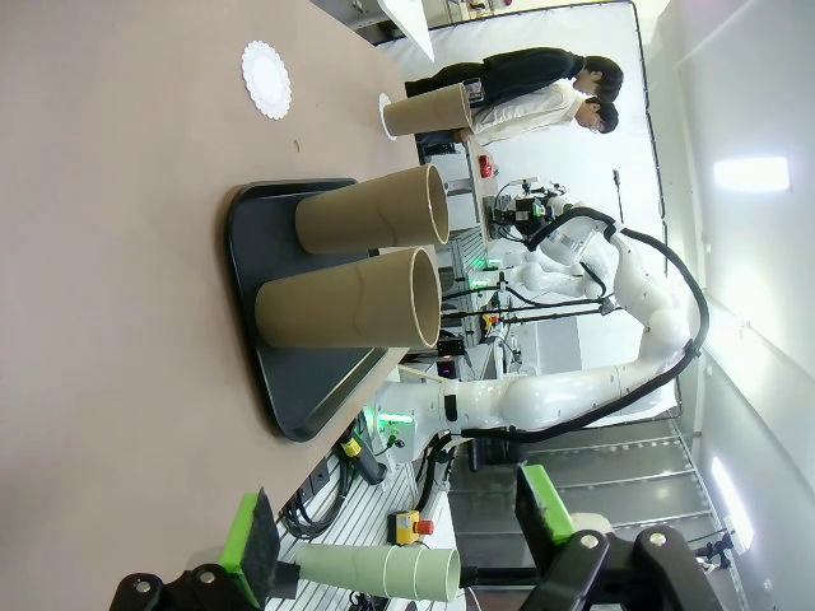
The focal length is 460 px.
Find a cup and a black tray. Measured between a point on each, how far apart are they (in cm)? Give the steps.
Cup: at (397, 209), depth ≈ 45.3 cm
Black tray: at (303, 385), depth ≈ 48.7 cm
Gap across the image ≈ 20.7 cm
Depth gap = 48.7 - 45.3 = 3.4 cm
Straight-line distance = sqrt(gap across the image^2 + depth gap^2) = sqrt(20.7^2 + 3.4^2) = 21.0 cm
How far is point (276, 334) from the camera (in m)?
0.414
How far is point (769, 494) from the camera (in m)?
2.689
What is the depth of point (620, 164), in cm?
319.4
